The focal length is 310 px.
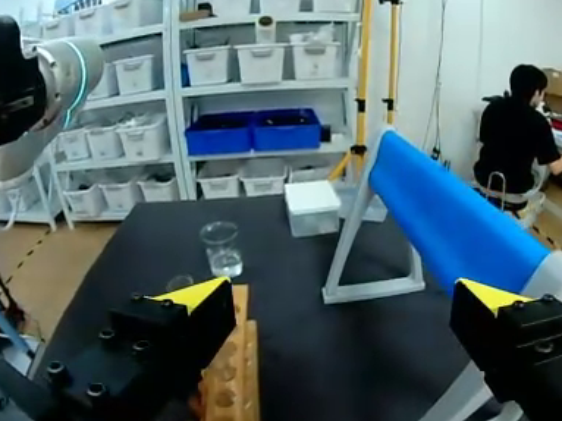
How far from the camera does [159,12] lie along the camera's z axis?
1.71 meters

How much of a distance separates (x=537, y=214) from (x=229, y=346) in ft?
8.49

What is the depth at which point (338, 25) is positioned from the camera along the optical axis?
1.94 metres

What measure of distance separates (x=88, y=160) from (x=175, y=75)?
0.95 metres

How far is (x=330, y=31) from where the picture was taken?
1.46m

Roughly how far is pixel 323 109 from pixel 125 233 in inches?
78.27

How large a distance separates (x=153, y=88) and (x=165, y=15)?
1.600 feet

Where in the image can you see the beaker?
(219, 250)

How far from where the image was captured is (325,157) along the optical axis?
2304mm

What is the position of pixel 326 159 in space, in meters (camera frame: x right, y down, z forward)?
(0.342, -0.389, 2.307)

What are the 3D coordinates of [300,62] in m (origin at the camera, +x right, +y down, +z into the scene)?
(0.087, -0.861, 1.666)

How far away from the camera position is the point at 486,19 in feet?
6.19

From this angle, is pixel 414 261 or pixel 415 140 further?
pixel 415 140

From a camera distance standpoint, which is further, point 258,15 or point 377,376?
point 258,15

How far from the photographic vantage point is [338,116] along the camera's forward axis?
2346 millimetres

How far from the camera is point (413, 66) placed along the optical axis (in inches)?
83.61

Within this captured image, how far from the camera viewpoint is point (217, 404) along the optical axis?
9.69 inches

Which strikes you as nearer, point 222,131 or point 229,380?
point 229,380
